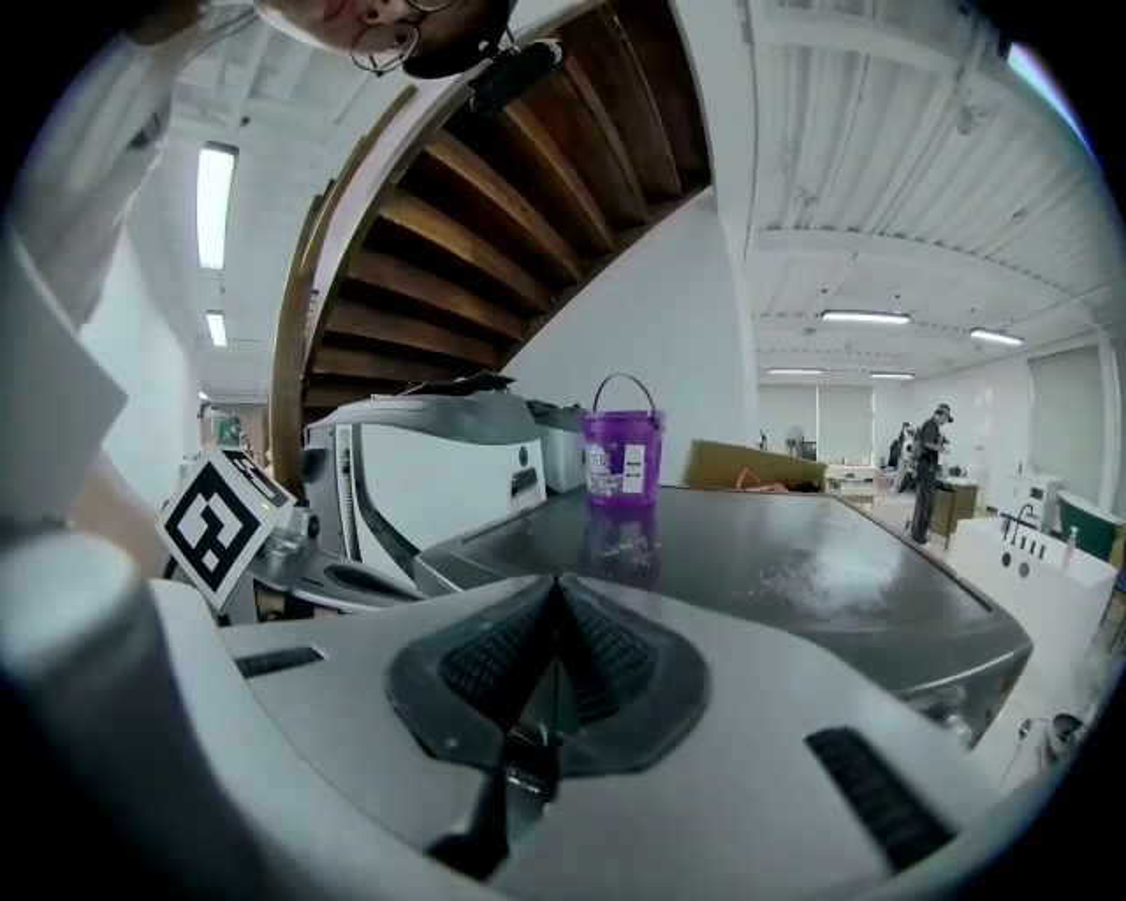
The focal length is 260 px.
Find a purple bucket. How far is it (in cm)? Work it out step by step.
Location: (623, 442)
Edge pixels: (584, 440), (660, 440)
Apparent span = 660 - 584 = 76 px
True span: about 13.6 cm
Distance = focal length * true span / apparent span = 260 * 13.6 / 76 = 46.5 cm
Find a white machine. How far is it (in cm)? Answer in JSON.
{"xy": [400, 474], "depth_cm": 48.5}
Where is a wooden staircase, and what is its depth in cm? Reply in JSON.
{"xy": [502, 213], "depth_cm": 91.9}
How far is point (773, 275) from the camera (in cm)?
194.6
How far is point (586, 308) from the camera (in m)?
1.575
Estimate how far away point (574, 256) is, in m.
1.414
